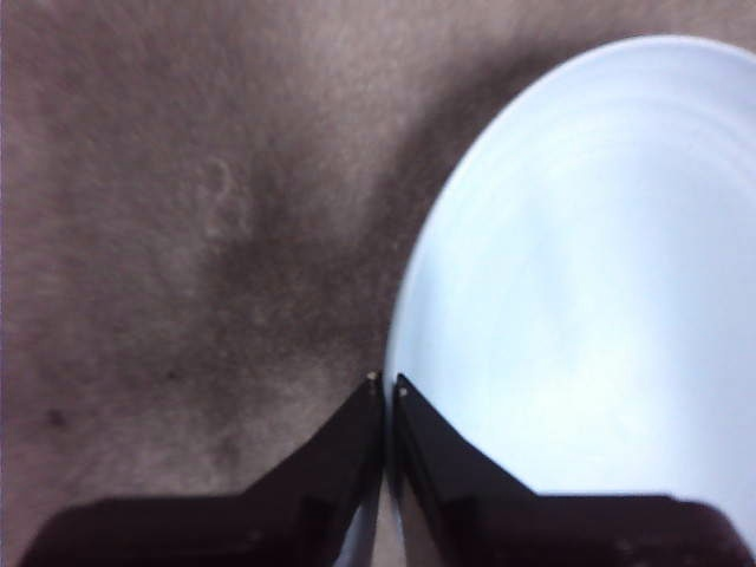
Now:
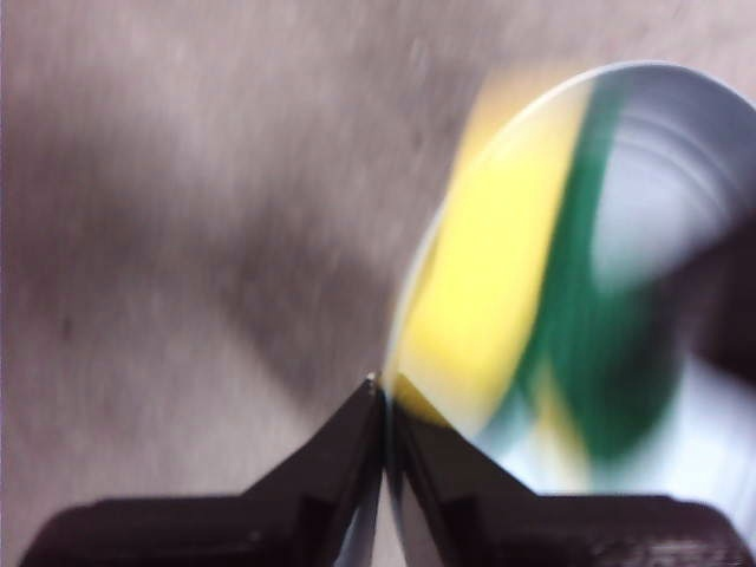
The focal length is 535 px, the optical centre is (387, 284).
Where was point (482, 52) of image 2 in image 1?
out of view
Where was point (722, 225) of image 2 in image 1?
out of view
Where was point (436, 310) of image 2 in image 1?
out of view
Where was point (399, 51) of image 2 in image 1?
out of view
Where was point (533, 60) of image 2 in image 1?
out of view
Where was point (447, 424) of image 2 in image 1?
on the gripper
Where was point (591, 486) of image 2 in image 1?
out of view
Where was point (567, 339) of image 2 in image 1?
out of view
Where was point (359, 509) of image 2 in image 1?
on the gripper
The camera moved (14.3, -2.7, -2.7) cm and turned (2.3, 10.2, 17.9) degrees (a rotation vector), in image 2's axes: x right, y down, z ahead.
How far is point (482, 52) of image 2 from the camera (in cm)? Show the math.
Match in image 1: out of view, so can't triangulate
Depth by eye ≈ 34.2 cm
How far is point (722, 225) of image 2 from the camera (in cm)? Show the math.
Match in image 1: out of view, so can't triangulate
Depth by eye ≈ 18.3 cm
